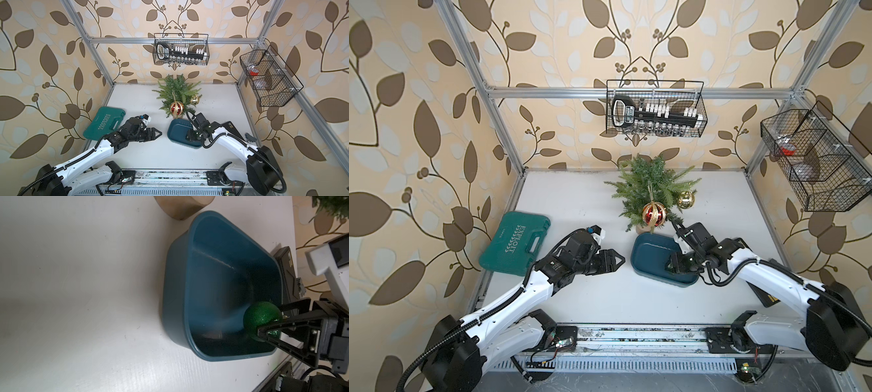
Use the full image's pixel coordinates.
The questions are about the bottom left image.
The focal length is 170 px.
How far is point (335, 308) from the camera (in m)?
0.23
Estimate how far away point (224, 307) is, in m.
0.31
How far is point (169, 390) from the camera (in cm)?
22.7
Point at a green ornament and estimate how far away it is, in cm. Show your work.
Pixel: (260, 315)
Edge pixels: (248, 334), (273, 303)
Size in the image = sqrt((273 - 248)**2 + (334 - 303)**2) = 40 px
Actual size ~ 6.1 cm
Distance = focal length * actual size / size in the image = 170 * 6.1 / 40 = 25.9 cm
